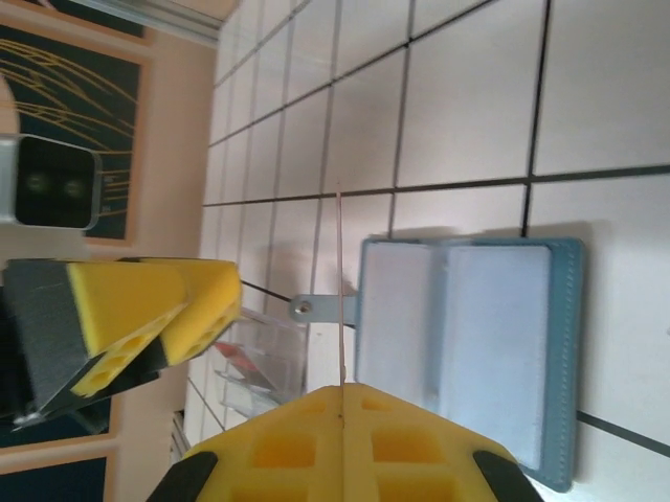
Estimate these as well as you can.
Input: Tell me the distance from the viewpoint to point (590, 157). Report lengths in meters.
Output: 0.172 meters.
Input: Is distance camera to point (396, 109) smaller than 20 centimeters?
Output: No.
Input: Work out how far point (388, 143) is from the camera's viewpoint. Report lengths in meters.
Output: 0.288 meters.
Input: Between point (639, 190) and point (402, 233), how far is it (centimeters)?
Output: 13.4 centimeters.
